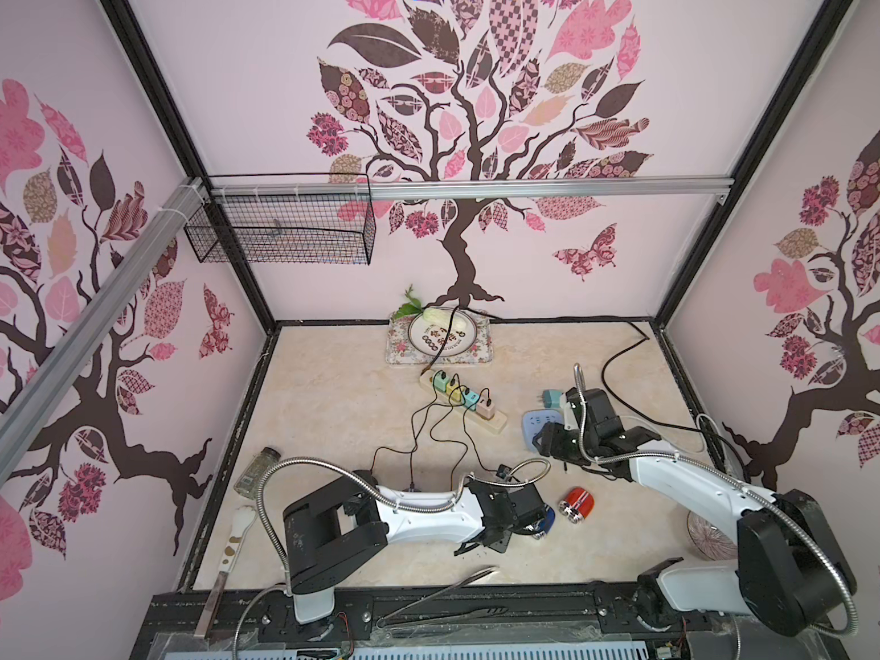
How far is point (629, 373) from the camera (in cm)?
111.8
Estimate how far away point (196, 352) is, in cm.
93.4
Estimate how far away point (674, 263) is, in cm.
116.2
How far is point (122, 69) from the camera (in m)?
0.717
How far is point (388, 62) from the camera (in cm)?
77.0
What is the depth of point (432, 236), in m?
1.067
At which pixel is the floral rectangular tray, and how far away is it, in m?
(399, 349), 1.159 m
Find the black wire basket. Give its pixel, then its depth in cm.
(340, 230), 80.9 cm
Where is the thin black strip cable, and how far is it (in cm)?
(460, 308), 123.7 cm
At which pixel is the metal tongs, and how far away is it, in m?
(492, 570), 0.805 m
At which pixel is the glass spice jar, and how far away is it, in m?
(257, 472), 0.891 m
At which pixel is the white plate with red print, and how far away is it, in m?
(462, 336), 1.183 m
